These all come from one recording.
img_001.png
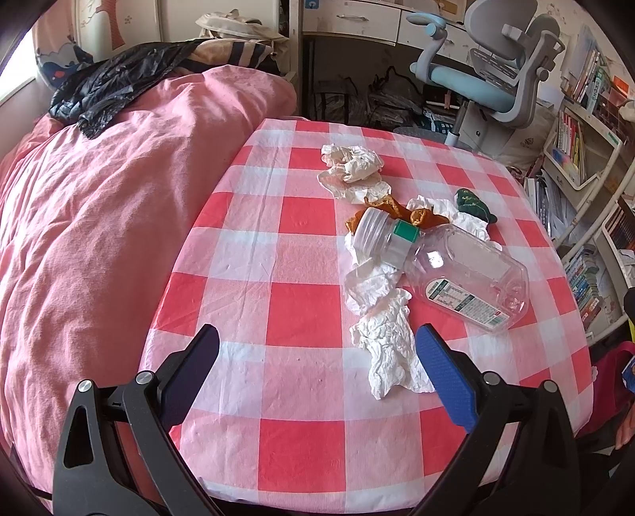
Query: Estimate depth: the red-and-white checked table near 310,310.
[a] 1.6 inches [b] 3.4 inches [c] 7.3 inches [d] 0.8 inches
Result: [c]
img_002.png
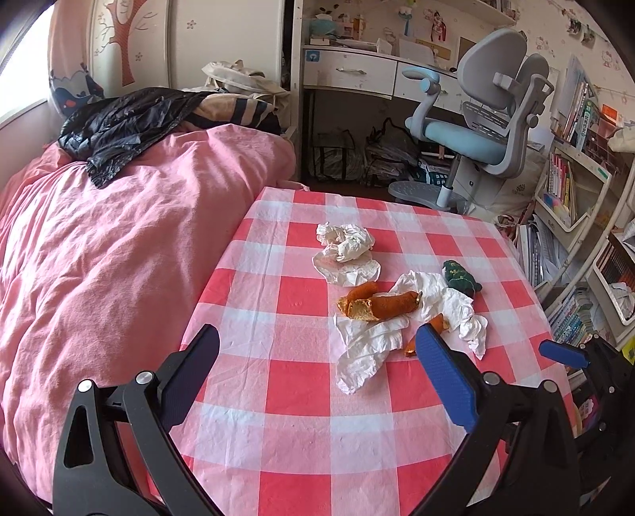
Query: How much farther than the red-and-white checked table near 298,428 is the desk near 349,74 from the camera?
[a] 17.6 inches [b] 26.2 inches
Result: [b]
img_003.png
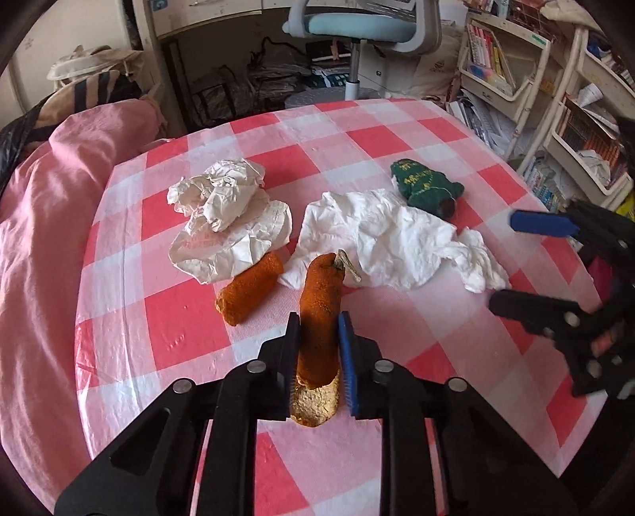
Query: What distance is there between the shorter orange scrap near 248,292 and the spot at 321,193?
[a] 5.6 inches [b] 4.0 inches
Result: [b]
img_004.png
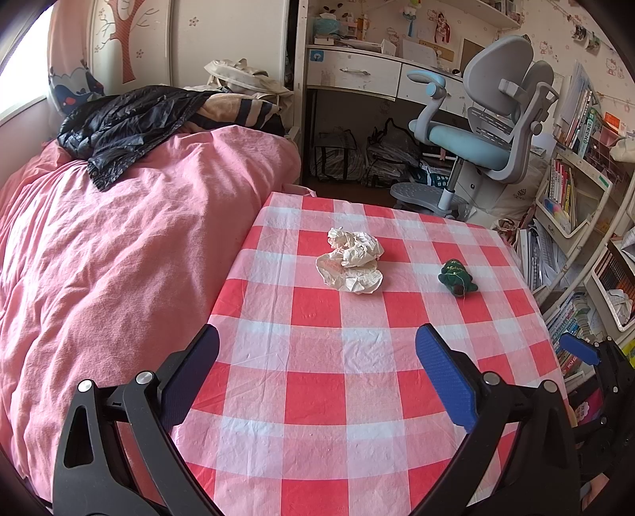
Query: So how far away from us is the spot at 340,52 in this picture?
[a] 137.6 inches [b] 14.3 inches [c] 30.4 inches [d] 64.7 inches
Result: [c]
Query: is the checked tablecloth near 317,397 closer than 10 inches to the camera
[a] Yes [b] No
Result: [a]
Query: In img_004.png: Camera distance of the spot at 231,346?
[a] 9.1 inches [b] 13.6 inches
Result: [a]
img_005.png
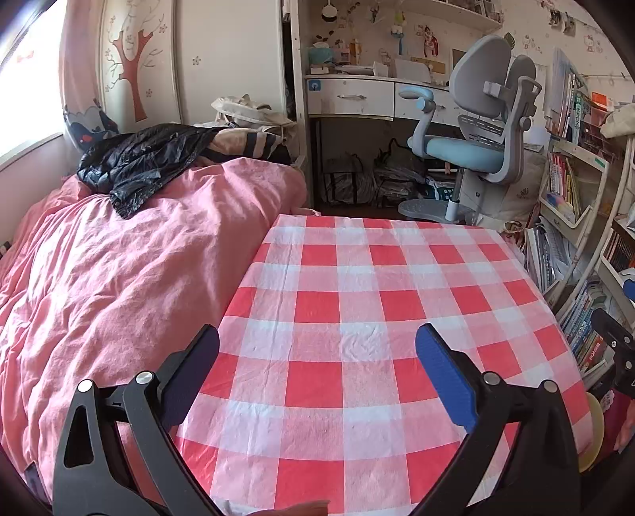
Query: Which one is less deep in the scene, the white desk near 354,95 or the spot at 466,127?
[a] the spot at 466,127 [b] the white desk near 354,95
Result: [a]
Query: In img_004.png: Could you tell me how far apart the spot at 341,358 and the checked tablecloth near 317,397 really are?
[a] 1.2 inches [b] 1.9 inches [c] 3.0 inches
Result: [b]
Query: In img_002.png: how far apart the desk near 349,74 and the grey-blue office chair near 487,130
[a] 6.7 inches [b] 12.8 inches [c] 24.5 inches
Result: [c]
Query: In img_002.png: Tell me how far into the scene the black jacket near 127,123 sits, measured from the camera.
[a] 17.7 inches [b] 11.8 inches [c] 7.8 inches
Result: [a]
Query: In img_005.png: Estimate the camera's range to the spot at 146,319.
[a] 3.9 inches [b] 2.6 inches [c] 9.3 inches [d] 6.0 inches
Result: [c]
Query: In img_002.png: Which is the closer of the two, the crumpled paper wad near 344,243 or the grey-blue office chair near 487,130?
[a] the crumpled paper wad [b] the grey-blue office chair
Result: [a]
